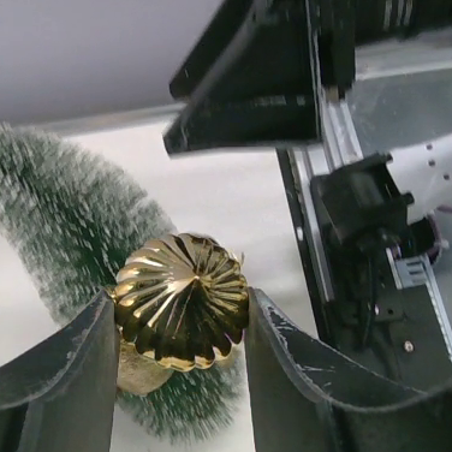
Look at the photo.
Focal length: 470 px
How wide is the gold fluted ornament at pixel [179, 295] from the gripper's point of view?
1.5 inches
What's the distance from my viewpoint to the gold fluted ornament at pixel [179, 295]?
5.2 inches
